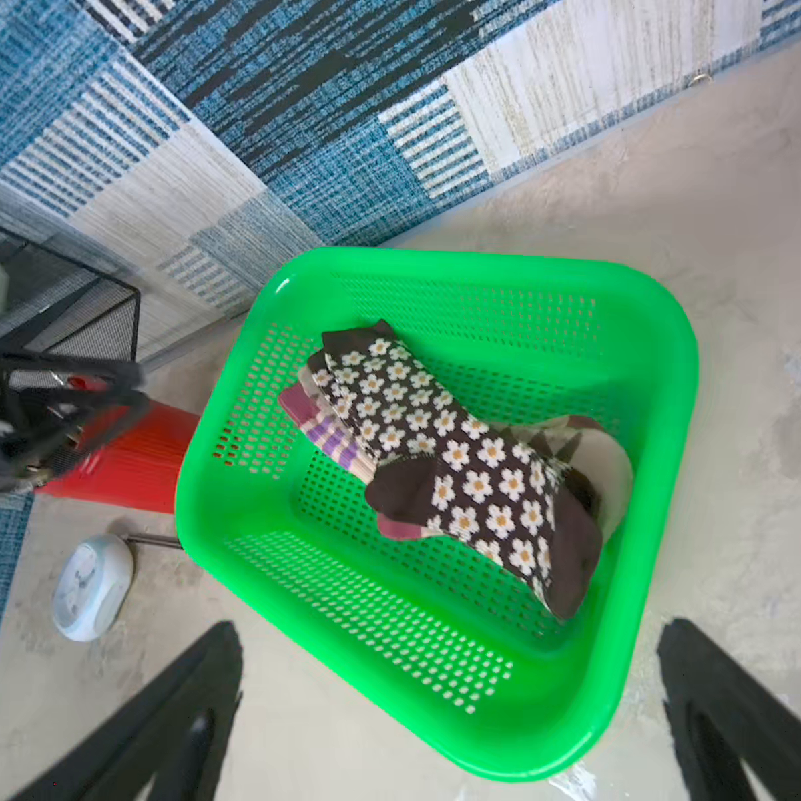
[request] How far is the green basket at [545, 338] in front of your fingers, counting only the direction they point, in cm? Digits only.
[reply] 27.0
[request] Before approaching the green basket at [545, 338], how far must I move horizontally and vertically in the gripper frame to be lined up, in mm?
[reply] 71 to the right, then 30 down
